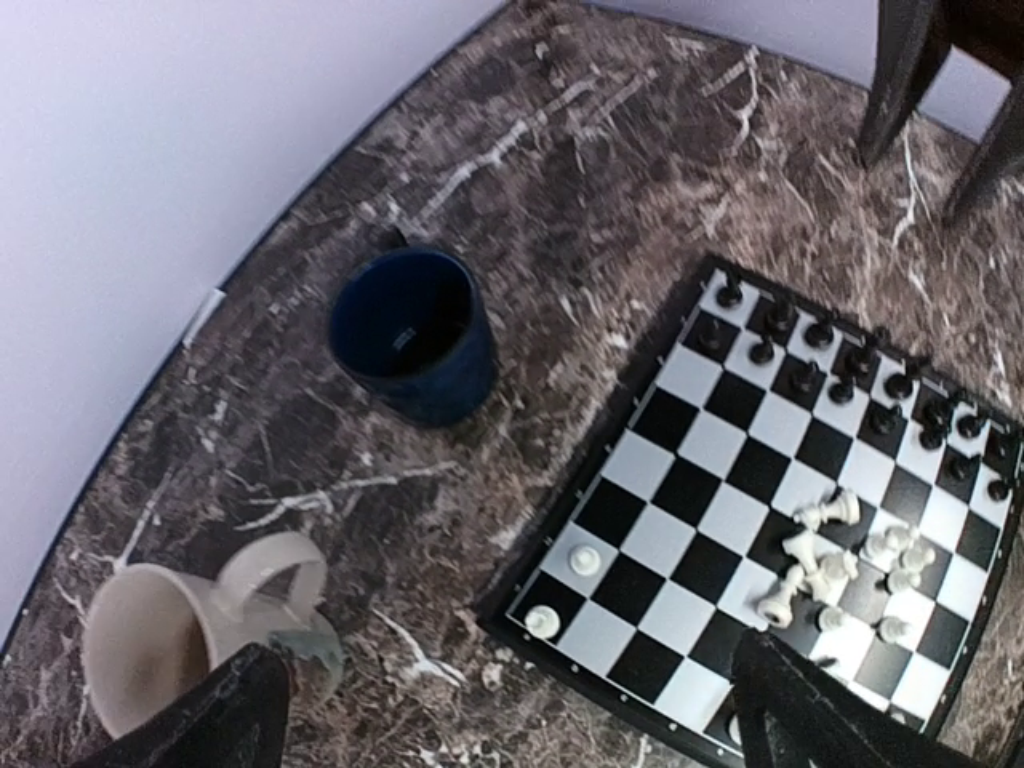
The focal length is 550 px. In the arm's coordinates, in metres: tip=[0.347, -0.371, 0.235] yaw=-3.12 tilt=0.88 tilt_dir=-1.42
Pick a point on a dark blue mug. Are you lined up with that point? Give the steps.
Dark blue mug: at (410, 332)
Where the gripper would land if it went straight down: (571, 647)
Error right in the picture ≈ -0.095 m
Error up in the picture ≈ 0.199 m
Picture right, in the arm's axes = (cos(yaw), sin(yaw)) = (cos(-3.12), sin(-3.12)) = (-1.000, -0.022)
Picture up, in the arm's axes = (-sin(yaw), cos(yaw)) = (0.022, -1.000)
Move = error right × picture right + error up × picture up = -0.095 × (-1.000, -0.022) + 0.199 × (0.022, -1.000) = (0.099, -0.197) m
Goal = tip + move = (0.347, -0.371) + (0.099, -0.197) = (0.446, -0.568) m
Distance to move = √(0.099² + (-0.197)²) = 0.220 m
Lined up (within 0.02 m)? 0.220 ≥ 0.02, so no
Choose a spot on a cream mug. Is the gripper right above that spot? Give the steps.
Cream mug: at (162, 624)
Where the gripper would land if it went straight down: (571, 647)
Error right in the picture ≈ -0.209 m
Error up in the picture ≈ 0.000 m
Picture right, in the arm's axes = (cos(yaw), sin(yaw)) = (cos(-3.12), sin(-3.12)) = (-1.000, -0.022)
Picture up, in the arm's axes = (-sin(yaw), cos(yaw)) = (0.022, -1.000)
Move = error right × picture right + error up × picture up = -0.209 × (-1.000, -0.022) + 0.000 × (0.022, -1.000) = (0.209, 0.005) m
Goal = tip + move = (0.347, -0.371) + (0.209, 0.005) = (0.556, -0.366) m
Distance to move = √(0.209² + 0.005²) = 0.209 m
Lined up (within 0.02 m)? 0.209 ≥ 0.02, so no
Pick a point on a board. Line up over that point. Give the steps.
Board: at (684, 496)
Where the gripper would land if it went straight down: (571, 647)
Error right in the picture ≈ 0.067 m
Error up in the picture ≈ 0.080 m
Picture right, in the arm's axes = (cos(yaw), sin(yaw)) = (cos(-3.12), sin(-3.12)) = (-1.000, -0.022)
Picture up, in the arm's axes = (-sin(yaw), cos(yaw)) = (0.022, -1.000)
Move = error right × picture right + error up × picture up = 0.067 × (-1.000, -0.022) + 0.080 × (0.022, -1.000) = (-0.065, -0.081) m
Goal = tip + move = (0.347, -0.371) + (-0.065, -0.081) = (0.282, -0.452) m
Distance to move = √((-0.065)² + (-0.081)²) = 0.104 m
Lined up already (within 0.02 m)? 0.104 ≥ 0.02, so no
